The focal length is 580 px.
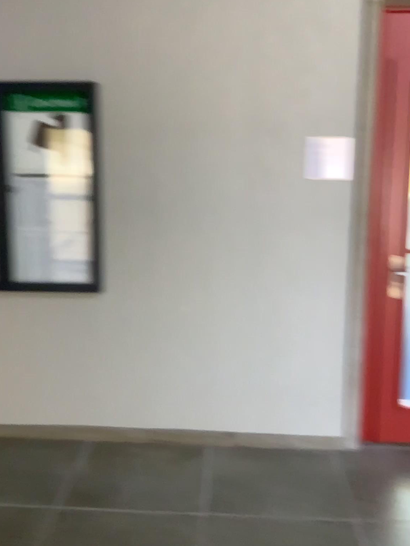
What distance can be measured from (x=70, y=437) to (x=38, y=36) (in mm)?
2221

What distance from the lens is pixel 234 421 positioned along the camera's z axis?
3328 mm

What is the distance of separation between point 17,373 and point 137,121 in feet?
5.24

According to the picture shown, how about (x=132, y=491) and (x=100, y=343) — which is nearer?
(x=132, y=491)

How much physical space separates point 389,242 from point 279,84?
3.39 ft

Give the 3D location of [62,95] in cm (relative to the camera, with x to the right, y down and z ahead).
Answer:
(-76, -94, 301)

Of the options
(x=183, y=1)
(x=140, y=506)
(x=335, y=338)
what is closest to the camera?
(x=140, y=506)

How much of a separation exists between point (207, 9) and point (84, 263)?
1.50 m

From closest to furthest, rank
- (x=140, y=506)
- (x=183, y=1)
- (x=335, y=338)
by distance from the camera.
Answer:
(x=140, y=506), (x=183, y=1), (x=335, y=338)

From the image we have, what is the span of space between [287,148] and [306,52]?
1.62 feet

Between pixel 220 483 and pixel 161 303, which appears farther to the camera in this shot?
pixel 161 303

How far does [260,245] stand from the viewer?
10.2 feet

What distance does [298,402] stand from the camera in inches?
129

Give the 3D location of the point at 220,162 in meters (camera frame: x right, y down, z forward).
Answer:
(0.08, -0.59, 3.05)

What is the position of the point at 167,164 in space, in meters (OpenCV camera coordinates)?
(-0.20, -0.58, 3.07)

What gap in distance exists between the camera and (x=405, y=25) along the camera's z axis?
294 centimetres

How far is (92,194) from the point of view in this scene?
312 cm

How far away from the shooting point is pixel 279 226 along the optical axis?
3097 mm

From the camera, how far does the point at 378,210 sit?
3116 millimetres

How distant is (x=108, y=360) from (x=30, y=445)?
63 cm

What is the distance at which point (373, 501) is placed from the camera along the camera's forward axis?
2775mm

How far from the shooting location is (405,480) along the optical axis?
298 cm

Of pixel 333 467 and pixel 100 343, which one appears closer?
pixel 333 467
